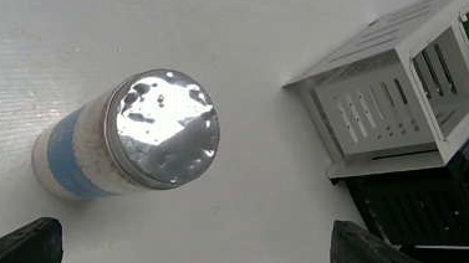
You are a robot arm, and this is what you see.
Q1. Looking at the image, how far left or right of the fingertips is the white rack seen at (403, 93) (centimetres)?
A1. Right 16.2 centimetres

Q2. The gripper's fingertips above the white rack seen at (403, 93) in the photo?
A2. No

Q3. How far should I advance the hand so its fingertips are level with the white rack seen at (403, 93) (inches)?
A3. Approx. 8.8 inches

